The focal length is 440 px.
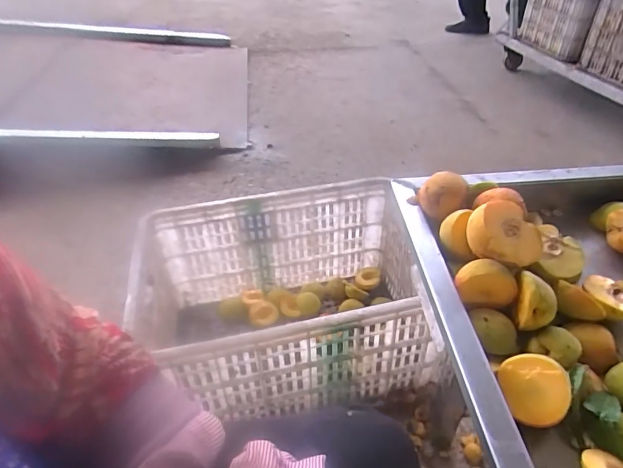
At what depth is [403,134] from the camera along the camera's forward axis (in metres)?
1.705

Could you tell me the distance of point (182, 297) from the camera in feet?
3.196

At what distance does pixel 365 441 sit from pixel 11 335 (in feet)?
0.827

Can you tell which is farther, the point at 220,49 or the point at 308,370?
the point at 220,49

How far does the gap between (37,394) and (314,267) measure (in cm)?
78.4

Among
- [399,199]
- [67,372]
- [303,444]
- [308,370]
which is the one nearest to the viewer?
[67,372]

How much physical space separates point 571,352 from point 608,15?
4.910 feet

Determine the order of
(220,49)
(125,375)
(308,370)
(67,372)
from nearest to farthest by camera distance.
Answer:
(67,372), (125,375), (308,370), (220,49)

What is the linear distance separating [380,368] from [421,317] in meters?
0.126

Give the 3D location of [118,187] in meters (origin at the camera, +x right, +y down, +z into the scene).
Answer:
(-0.655, -0.160, 1.482)

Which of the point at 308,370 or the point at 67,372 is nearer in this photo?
the point at 67,372

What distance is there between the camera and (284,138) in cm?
167.5

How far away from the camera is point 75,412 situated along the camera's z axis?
0.251m

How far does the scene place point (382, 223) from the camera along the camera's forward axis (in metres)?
0.948

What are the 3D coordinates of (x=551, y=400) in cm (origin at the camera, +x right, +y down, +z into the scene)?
(19.5, 13.5, 35.4)

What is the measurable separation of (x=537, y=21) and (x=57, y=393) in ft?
6.555

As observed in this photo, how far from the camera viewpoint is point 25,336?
0.728 feet

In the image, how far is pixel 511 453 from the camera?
31.3 centimetres

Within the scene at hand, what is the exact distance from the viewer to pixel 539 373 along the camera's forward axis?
36.5 cm

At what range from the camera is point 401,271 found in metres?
0.882

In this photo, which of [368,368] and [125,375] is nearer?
[125,375]

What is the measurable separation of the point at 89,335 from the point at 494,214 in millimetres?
374

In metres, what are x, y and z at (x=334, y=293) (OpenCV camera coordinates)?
(0.052, 0.133, 0.976)
